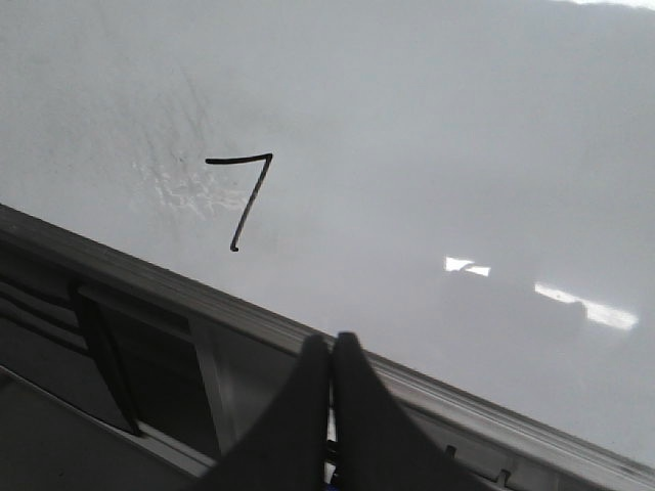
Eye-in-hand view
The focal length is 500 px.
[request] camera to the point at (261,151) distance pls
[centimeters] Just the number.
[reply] 31.0
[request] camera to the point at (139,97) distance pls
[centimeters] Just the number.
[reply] 34.2
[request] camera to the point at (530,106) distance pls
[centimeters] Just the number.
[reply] 25.6
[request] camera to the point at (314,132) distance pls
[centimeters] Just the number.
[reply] 29.8
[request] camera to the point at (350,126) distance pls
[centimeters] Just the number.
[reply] 29.0
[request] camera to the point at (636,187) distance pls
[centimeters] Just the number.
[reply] 24.1
